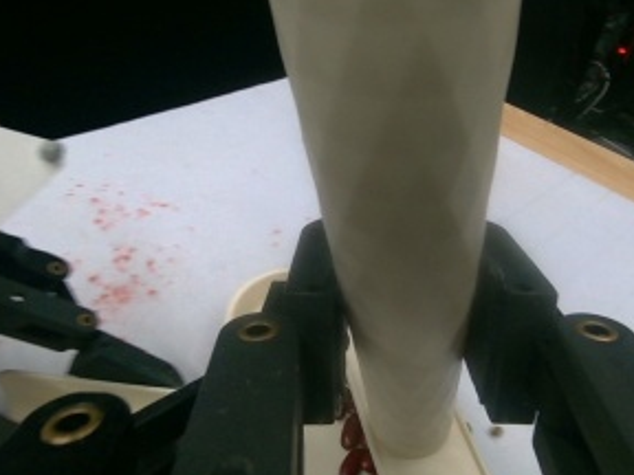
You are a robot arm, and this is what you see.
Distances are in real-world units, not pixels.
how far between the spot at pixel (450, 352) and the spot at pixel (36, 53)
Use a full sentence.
The spot at pixel (36, 53) lies at a distance from the spot at pixel (450, 352) of about 89.7 cm.
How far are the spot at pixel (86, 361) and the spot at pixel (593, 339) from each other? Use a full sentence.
The distance of the spot at pixel (86, 361) from the spot at pixel (593, 339) is about 17.8 cm.
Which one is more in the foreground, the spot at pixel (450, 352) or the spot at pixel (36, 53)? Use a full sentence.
Looking at the spot at pixel (450, 352) and the spot at pixel (36, 53), what sits nearer the lens is the spot at pixel (450, 352).
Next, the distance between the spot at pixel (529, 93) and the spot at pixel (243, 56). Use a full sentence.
The Euclidean distance from the spot at pixel (529, 93) to the spot at pixel (243, 56) measures 89.4 cm.
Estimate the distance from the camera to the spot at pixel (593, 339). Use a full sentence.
The spot at pixel (593, 339) is at a depth of 6.4 cm.
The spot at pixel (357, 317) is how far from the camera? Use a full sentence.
From where the picture was taken, the spot at pixel (357, 317) is about 8.2 cm away.
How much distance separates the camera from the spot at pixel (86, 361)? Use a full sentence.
The camera sees the spot at pixel (86, 361) at a depth of 18.7 cm.
